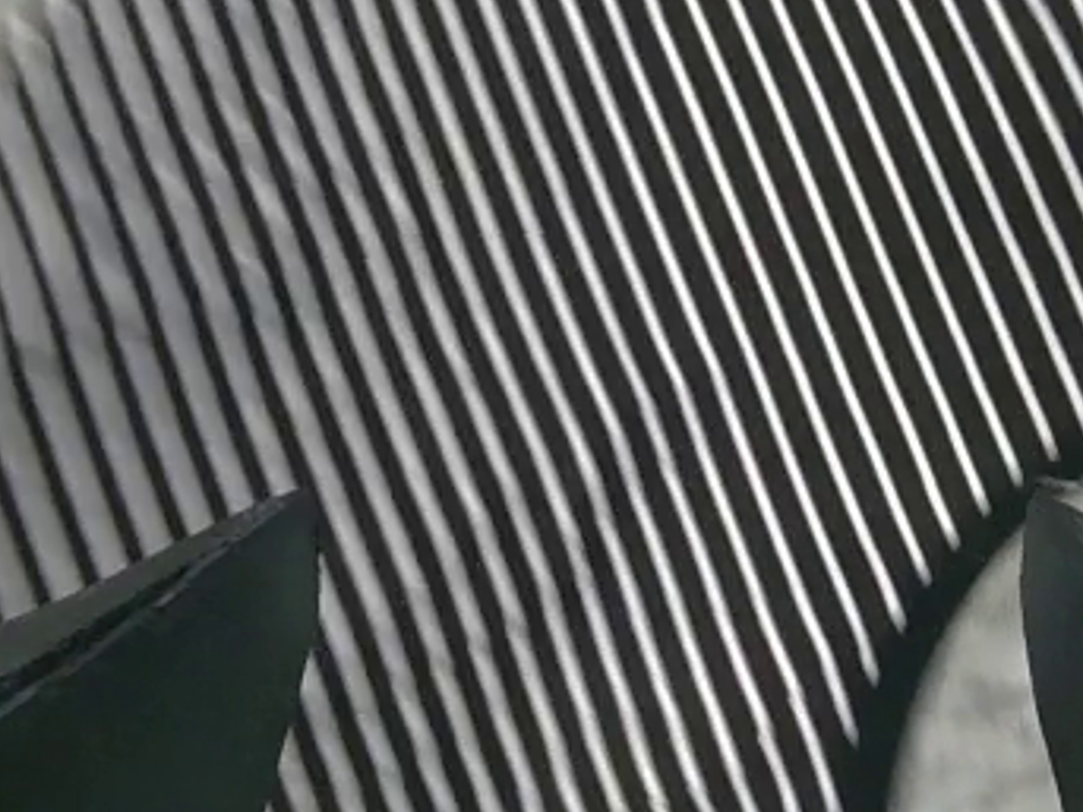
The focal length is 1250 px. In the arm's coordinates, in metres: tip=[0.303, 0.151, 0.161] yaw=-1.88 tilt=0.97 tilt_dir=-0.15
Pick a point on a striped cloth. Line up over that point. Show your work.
Striped cloth: at (699, 109)
Spot straight below the gripper: (837, 506)
Error right in the picture ≈ -0.033 m
Error up in the picture ≈ 0.098 m
Picture right, in the arm's axes = (cos(yaw), sin(yaw)) = (cos(-1.88), sin(-1.88)) = (-0.304, -0.953)
Picture up, in the arm's axes = (-sin(yaw), cos(yaw)) = (0.953, -0.304)
Move = error right × picture right + error up × picture up = -0.033 × (-0.304, -0.953) + 0.098 × (0.953, -0.304) = (0.103, 0.002) m
Target = tip + move = (0.303, 0.151) + (0.103, 0.002) = (0.406, 0.153) m
Distance to move = √(0.103² + 0.002²) = 0.103 m
Lined up before moving (within 0.02 m)? 0.103 ≥ 0.02, so no
